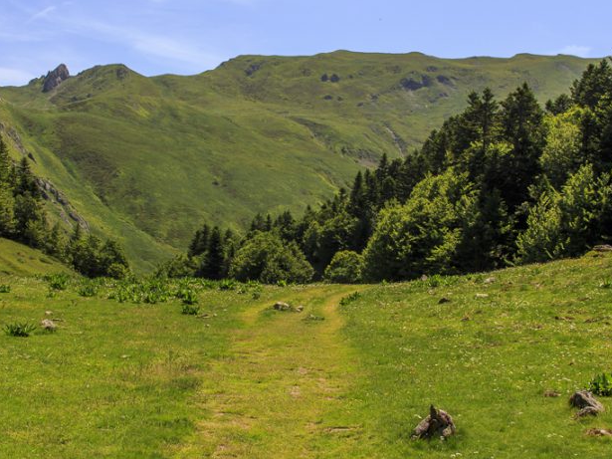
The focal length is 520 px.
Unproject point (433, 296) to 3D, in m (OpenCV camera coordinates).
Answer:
(10.97, 5.76, 45.23)

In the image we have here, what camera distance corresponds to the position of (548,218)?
208 feet

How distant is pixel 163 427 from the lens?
56.4 feet

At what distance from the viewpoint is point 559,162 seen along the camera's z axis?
264 ft

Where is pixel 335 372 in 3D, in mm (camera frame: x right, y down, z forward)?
(1503, 7347, 26705)

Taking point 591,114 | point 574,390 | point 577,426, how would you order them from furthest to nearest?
point 591,114 > point 574,390 > point 577,426

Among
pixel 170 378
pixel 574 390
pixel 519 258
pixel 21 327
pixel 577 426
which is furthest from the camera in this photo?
pixel 519 258

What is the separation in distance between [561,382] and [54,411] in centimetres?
1854

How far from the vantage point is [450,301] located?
41201 mm

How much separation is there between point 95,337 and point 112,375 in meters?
8.85

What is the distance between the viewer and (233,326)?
39652mm

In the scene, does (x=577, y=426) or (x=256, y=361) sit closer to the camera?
(x=577, y=426)

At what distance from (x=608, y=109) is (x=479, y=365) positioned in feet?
216

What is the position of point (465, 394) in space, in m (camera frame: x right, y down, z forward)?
(6.21, 6.47, 20.62)

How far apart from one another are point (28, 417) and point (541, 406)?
1717cm

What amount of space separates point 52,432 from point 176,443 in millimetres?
3803

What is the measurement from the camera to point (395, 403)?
20293 mm

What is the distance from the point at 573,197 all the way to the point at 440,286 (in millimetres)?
24391

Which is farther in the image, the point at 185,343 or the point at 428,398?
the point at 185,343

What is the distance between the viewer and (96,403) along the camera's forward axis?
61.5 ft

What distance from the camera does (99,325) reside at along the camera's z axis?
34.1 meters

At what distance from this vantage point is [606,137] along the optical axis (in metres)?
74.9

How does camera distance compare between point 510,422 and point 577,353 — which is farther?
point 577,353
